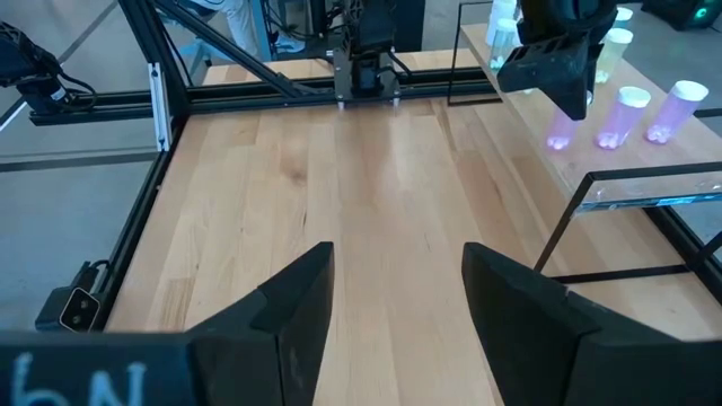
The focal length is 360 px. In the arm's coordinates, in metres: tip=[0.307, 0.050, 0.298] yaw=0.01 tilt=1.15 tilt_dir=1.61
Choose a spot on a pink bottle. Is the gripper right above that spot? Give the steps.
Pink bottle: pixel (688, 94)
Spot straight below the gripper: below the picture
Gap right in the picture: about 0.303 m
Gap up in the picture: about 0.254 m
Picture right, in the arm's axes = (cos(yaw), sin(yaw)) = (cos(0.01), sin(0.01)) = (1.000, 0.010)
Picture up, in the arm's axes = (-sin(yaw), cos(yaw)) = (-0.010, 1.000)
Move = gap right * picture right + gap up * picture up = 0.303 * (1.000, 0.010) + 0.254 * (-0.010, 1.000) = (0.300, 0.257) m
Target = tip + move = (0.307, 0.050) + (0.300, 0.257) = (0.607, 0.307) m
Length of the move = sqrt(0.300^2 + 0.257^2) = 0.395 m
Lined up (within 0.02 m)? 0.395 >= 0.02, so no
